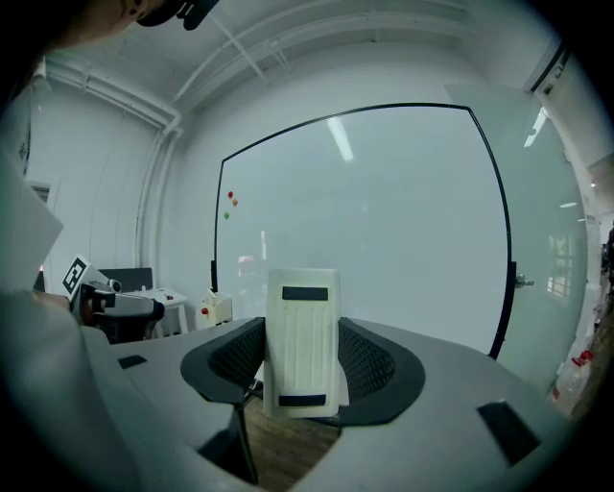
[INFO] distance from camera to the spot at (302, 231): 17.7 in
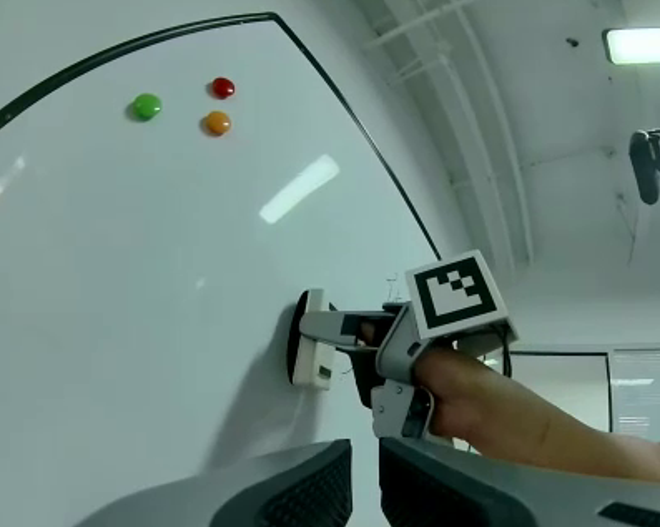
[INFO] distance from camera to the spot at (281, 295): 10.9 in
